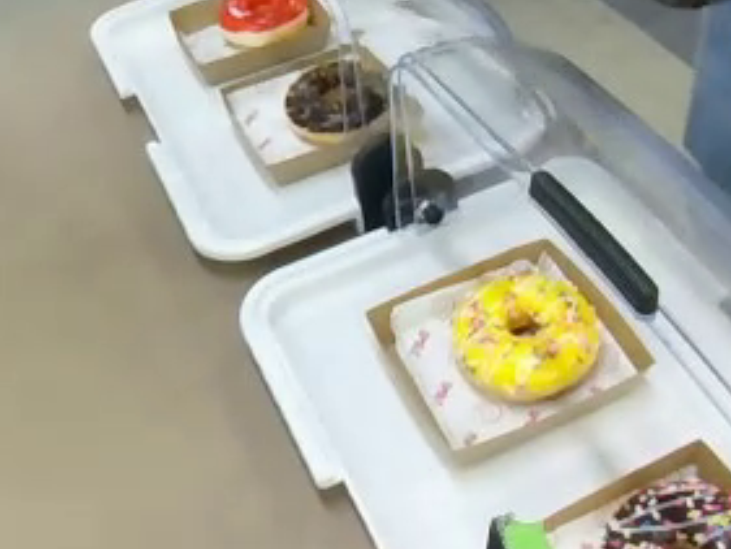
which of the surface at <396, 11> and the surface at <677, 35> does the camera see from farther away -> The surface at <677, 35>.
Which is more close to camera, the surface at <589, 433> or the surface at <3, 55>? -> The surface at <589, 433>.
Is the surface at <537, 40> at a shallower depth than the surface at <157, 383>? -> No.
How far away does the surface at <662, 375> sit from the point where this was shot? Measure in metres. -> About 0.598 m.
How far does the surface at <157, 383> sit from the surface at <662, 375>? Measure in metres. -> About 0.345 m.
